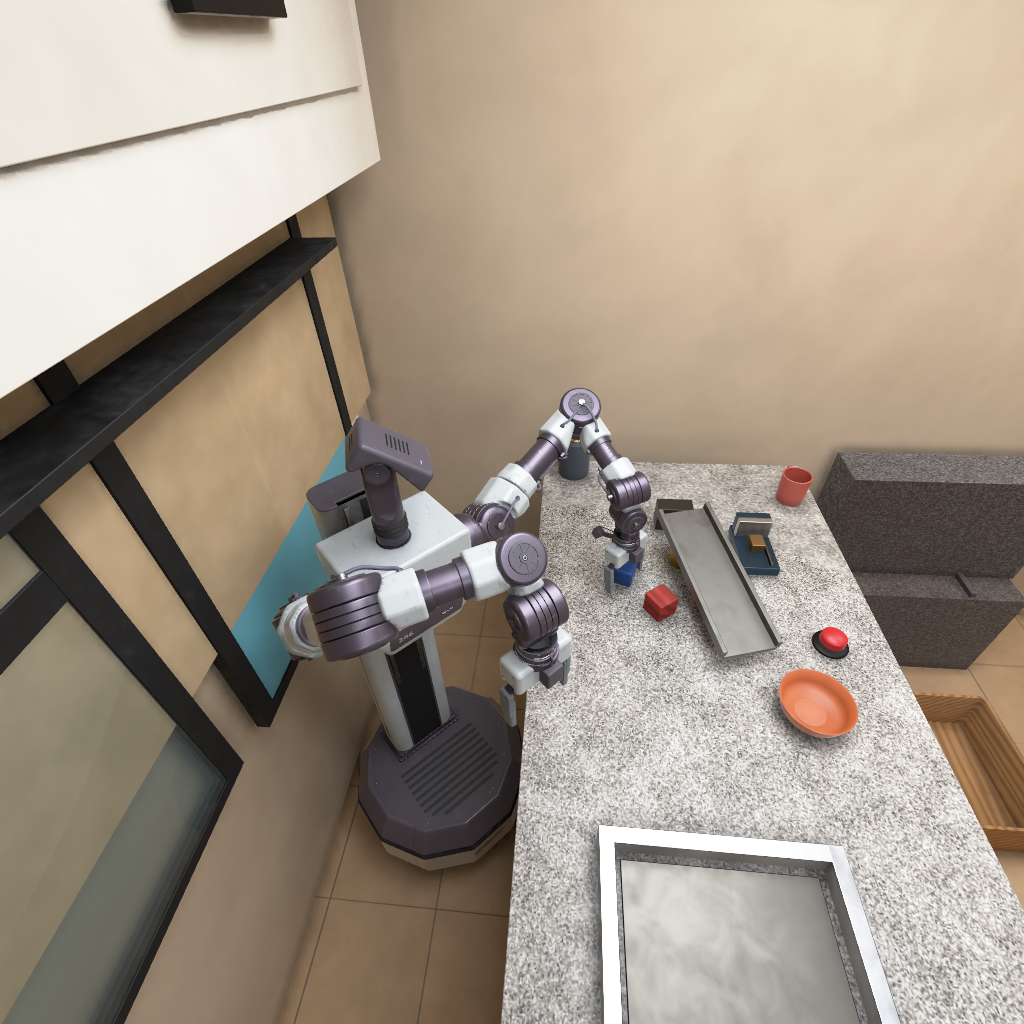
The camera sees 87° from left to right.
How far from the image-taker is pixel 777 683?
4.012 ft

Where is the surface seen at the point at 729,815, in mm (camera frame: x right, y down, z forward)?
(409, 571, 1021)

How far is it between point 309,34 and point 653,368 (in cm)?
121.7

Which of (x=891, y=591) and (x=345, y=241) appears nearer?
(x=345, y=241)

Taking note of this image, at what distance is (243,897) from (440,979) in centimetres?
62.9

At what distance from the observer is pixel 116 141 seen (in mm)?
553

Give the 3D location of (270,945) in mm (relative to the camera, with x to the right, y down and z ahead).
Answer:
(-628, 1128, 1411)

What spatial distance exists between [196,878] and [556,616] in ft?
3.281

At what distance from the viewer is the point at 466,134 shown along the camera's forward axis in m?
1.399

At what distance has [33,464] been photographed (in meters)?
0.615

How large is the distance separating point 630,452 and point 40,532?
1680 mm

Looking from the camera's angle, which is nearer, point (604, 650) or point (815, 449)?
point (604, 650)

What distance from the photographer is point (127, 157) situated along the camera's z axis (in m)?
0.580

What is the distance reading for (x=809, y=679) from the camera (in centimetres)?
119.1

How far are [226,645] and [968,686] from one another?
8.545ft

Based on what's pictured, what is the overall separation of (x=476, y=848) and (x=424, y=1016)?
1.333 feet

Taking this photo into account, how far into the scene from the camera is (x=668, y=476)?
1806mm

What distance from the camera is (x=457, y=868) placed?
5.613 ft

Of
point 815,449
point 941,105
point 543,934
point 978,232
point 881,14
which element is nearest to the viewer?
point 543,934

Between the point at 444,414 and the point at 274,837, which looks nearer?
the point at 274,837

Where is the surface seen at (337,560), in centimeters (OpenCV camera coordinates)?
(-32.7, 9.1, 101.7)

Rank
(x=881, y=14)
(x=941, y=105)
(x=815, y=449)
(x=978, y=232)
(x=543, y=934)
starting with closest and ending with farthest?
(x=543, y=934), (x=881, y=14), (x=941, y=105), (x=978, y=232), (x=815, y=449)

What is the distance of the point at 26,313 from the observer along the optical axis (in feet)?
1.567
